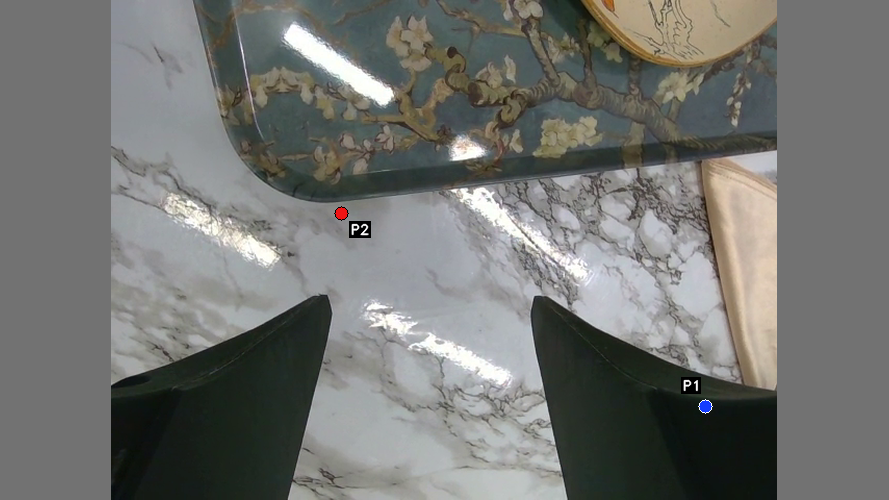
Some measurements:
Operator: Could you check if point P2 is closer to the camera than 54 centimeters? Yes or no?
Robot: yes
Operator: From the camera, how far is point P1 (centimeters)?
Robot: 5.1 centimeters
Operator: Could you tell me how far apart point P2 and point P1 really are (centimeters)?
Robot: 20.5 centimeters
